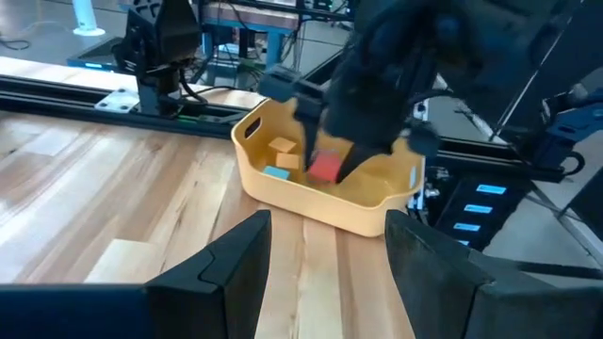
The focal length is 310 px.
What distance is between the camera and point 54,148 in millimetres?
389

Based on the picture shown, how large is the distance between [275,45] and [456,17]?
50.67 inches

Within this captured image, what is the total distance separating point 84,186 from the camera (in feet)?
1.124

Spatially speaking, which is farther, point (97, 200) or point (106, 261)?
point (97, 200)

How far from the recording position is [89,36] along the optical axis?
319.7 centimetres

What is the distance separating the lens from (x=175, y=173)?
38.2cm

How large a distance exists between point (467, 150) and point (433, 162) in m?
0.074

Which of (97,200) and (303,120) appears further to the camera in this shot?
(97,200)

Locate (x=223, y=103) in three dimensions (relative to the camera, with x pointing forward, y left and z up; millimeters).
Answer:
(538, 141, 122)

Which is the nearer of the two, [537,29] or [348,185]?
[537,29]

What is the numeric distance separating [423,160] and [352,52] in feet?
0.494

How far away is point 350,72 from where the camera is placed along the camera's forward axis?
0.801 feet

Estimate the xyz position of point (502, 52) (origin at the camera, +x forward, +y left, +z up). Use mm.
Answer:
(216, -143, 86)

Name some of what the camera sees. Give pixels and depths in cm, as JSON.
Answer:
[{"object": "red block", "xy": [327, 168], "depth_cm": 35.2}]

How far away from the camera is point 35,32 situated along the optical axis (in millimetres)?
3055

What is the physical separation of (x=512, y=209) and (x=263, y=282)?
55.1 centimetres

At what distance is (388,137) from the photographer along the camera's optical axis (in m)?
0.248

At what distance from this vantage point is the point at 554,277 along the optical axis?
1426 mm
